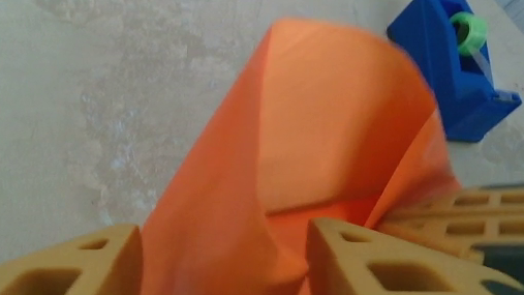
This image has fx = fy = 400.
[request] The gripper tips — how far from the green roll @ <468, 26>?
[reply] Roughly 40.4 cm.
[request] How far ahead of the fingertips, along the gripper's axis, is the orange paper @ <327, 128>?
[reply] 3.1 cm forward.
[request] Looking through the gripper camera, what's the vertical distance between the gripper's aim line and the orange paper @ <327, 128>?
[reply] You need 1.1 cm up.
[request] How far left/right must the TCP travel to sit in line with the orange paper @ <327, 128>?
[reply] 3.1 cm right, more or less.
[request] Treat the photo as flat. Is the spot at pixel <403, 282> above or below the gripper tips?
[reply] In the photo, the spot at pixel <403, 282> is below the gripper tips.
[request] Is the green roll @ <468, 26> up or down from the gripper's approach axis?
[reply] Shift down.
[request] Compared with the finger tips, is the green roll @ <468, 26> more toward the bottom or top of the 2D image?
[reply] The green roll @ <468, 26> is closer to the top edge than the finger tips.
